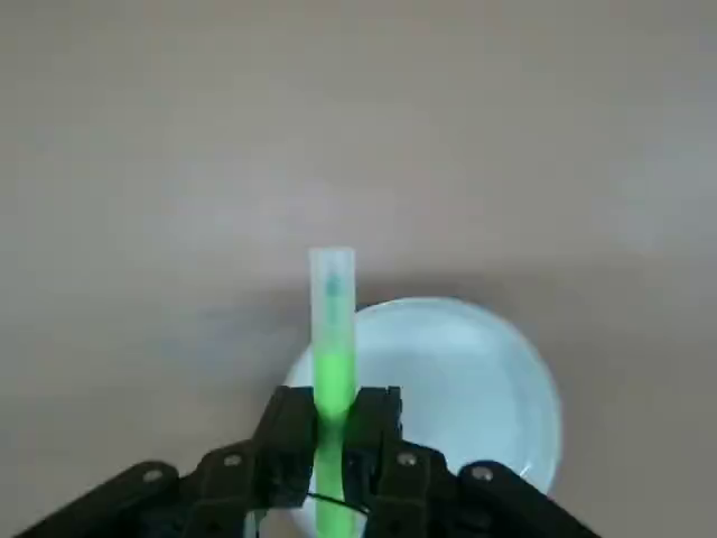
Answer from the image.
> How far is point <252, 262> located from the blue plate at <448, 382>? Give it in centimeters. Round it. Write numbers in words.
Sixteen centimetres
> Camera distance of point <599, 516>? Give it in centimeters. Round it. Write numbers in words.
Thirty-one centimetres
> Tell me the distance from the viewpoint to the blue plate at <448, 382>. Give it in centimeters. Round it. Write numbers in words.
Thirty centimetres
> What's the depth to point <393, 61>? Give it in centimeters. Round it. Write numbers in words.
Twenty-nine centimetres
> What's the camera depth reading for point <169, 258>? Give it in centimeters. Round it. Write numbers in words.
Twenty-nine centimetres
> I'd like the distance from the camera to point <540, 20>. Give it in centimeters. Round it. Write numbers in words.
Thirty centimetres
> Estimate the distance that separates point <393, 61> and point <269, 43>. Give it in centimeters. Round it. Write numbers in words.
Eight centimetres
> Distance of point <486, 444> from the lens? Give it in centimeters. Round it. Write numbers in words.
Thirty centimetres
